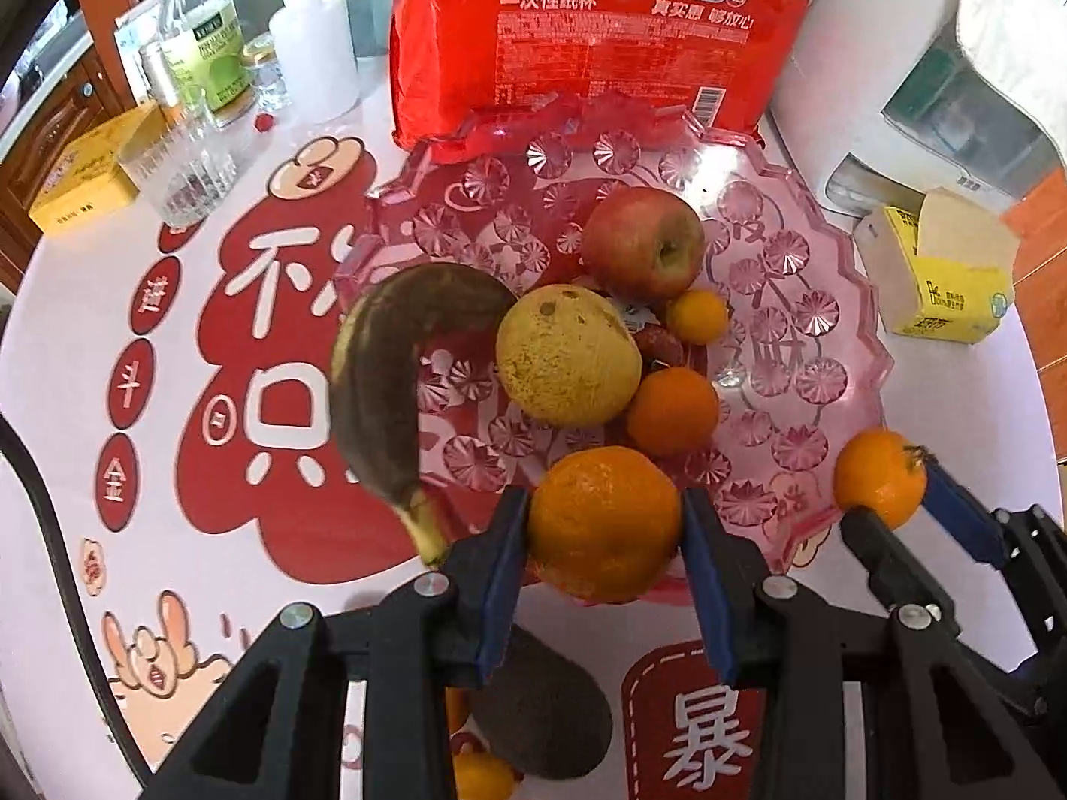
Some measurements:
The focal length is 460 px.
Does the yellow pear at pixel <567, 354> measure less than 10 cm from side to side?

Yes

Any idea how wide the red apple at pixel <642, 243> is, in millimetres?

67 mm

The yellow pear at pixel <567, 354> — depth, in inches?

7 in

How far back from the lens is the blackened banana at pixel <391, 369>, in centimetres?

14 cm

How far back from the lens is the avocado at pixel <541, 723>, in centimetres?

15 cm

